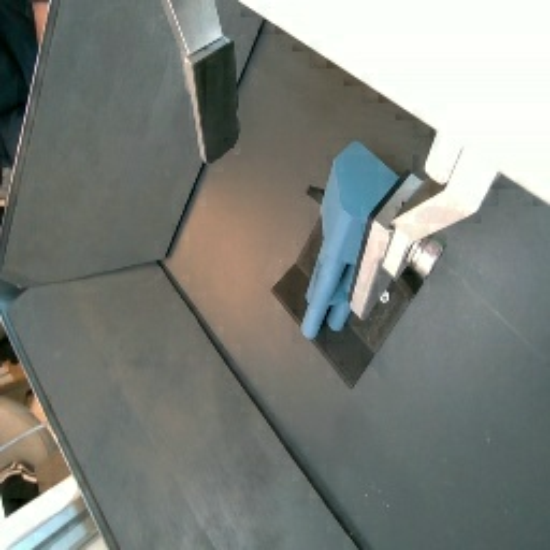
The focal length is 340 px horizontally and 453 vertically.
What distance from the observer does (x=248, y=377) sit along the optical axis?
1.500 ft

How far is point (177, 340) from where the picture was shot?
1.555 feet

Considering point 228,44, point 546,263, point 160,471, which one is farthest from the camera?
point 160,471

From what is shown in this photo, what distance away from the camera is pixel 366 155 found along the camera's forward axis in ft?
0.880

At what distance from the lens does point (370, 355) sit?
1.190ft

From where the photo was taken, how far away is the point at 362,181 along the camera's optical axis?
25.4 centimetres

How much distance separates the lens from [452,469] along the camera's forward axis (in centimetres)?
34.0

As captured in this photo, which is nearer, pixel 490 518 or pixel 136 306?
pixel 490 518

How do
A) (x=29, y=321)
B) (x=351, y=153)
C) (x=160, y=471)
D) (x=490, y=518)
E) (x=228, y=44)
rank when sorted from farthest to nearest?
(x=29, y=321) > (x=160, y=471) > (x=490, y=518) > (x=351, y=153) > (x=228, y=44)

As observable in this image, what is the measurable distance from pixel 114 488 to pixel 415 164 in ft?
1.447

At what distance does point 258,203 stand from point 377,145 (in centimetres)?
15.2

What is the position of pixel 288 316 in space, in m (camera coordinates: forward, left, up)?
(0.420, -0.025, -0.039)

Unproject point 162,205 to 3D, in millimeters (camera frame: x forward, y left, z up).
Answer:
(476, 152, 75)

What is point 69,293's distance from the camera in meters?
0.498

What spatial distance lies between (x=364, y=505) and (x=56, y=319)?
45.5 centimetres

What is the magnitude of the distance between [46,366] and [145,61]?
33.1 cm

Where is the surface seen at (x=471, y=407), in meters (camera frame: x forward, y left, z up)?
(0.328, -0.200, -0.098)

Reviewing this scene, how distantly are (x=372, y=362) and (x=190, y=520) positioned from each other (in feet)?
0.836

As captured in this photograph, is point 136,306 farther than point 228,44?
Yes

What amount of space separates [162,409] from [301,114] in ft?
1.081

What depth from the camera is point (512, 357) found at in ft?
1.012

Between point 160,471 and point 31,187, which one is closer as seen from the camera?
point 160,471

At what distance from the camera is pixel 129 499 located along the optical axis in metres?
0.400
